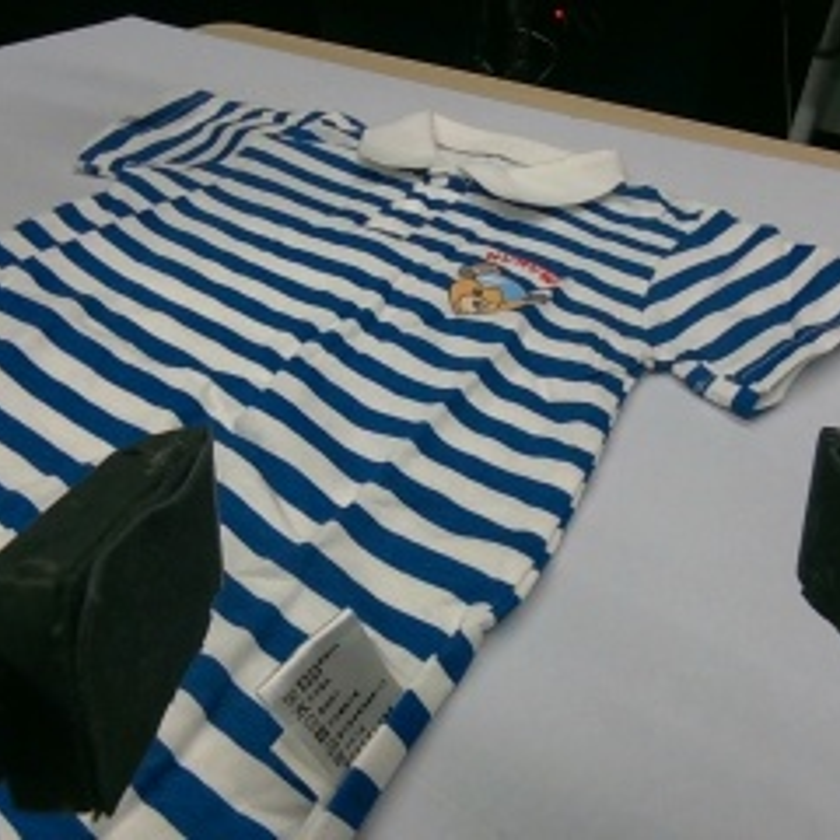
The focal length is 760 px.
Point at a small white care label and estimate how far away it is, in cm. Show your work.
Pixel: (334, 694)
Edges: (295, 734), (387, 659)
Size in the image = sqrt((387 - 295)**2 + (734 - 659)**2) = 119 px
Real size ~ 2.5 cm
Depth = focal length * real size / size in the image = 760 * 2.5 / 119 = 16.0 cm
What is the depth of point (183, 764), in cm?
15.6
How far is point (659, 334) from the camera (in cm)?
27.3
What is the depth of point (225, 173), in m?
0.377
